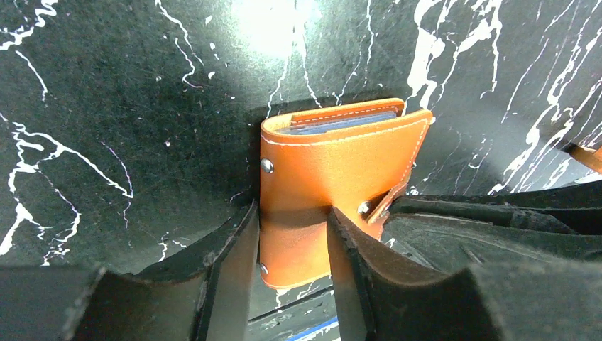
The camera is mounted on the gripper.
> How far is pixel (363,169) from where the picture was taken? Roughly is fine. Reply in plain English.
It's roughly 5 in from the lens.
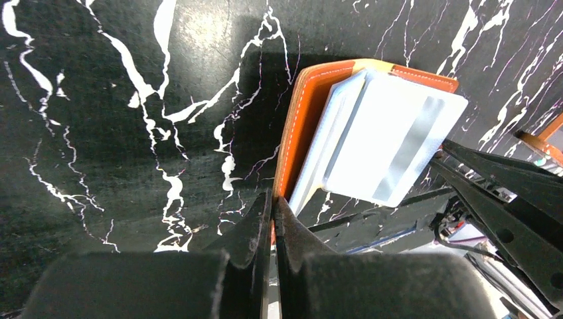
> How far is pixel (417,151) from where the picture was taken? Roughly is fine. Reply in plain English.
It's roughly 7 in from the lens.
